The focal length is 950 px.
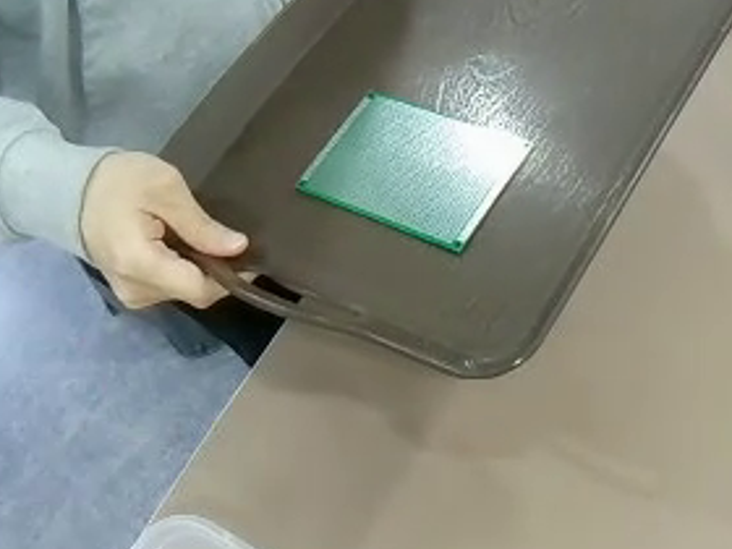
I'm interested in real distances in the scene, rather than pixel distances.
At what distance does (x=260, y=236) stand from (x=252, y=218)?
0.016 m

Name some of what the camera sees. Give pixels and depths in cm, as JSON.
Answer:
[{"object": "dark brown tray", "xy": [599, 43], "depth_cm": 56.3}]

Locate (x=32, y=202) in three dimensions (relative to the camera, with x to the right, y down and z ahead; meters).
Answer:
(-0.201, -0.046, 0.545)

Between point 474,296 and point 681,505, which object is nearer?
point 474,296

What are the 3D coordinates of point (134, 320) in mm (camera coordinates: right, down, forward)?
(-466, 83, 1862)

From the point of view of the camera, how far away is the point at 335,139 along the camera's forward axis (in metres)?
0.580

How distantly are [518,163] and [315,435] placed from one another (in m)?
0.266

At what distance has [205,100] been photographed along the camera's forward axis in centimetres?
59.5

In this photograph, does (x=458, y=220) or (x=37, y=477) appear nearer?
(x=458, y=220)

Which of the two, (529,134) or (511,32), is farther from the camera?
(511,32)

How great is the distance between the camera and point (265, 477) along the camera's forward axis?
67.4 centimetres

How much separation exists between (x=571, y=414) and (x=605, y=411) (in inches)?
0.94

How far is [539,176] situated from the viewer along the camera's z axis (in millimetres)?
519

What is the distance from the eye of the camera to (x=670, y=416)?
0.617 metres

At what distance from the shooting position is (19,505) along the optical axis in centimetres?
171.5

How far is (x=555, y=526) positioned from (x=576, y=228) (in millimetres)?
219

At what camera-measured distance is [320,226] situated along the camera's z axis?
549 millimetres

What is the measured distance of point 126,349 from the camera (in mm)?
1828
